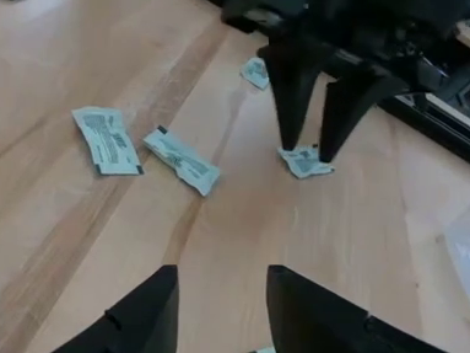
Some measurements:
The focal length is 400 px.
(1) 5 in forward along the gripper axis — would that still leave it short of the sachet near (306,161)?
Solution: Yes
(2) Say whether the arm needs to shift left or right to align with the sachet near (306,161). Answer in a sentence.
Solution: The answer is right.
